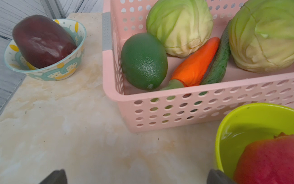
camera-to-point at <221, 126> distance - 14.2 centimeters
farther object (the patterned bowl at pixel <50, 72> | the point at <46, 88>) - the point at <46, 88>
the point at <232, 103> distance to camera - 15.5 centimeters
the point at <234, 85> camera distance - 13.0 centimeters
